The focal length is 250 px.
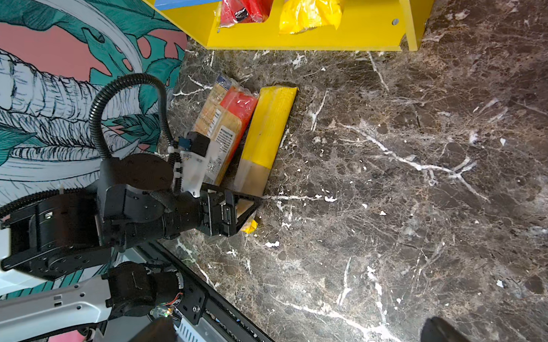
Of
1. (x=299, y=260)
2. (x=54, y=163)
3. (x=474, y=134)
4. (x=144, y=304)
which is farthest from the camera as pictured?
(x=54, y=163)

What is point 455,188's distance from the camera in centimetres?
30.1

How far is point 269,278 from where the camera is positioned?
44.2 cm

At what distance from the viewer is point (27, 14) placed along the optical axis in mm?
553

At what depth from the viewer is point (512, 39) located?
29.7cm

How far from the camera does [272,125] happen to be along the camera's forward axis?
1.567 ft

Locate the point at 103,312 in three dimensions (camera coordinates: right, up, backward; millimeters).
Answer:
(-283, -222, -429)

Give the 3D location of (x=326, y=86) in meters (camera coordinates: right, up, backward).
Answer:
(0.096, 0.139, -0.446)

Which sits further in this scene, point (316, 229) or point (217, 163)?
point (217, 163)

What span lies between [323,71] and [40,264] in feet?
1.506

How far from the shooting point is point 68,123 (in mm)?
636

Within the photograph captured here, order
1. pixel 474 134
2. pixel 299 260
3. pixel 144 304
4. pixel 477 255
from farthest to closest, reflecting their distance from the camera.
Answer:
pixel 144 304, pixel 299 260, pixel 474 134, pixel 477 255

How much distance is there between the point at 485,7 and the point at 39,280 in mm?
629

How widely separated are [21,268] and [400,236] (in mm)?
441

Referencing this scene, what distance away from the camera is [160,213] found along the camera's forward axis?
12.28 inches

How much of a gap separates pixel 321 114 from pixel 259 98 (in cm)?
13.5

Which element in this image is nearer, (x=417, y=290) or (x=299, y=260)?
(x=417, y=290)

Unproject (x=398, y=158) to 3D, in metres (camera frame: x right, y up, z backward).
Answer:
(0.184, 0.016, -0.350)

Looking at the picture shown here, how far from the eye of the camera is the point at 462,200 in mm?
294

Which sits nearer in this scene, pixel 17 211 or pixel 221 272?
pixel 17 211

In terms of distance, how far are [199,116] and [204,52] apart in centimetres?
16.4

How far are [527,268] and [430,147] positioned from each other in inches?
6.59

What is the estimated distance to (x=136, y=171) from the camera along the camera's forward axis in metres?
0.304
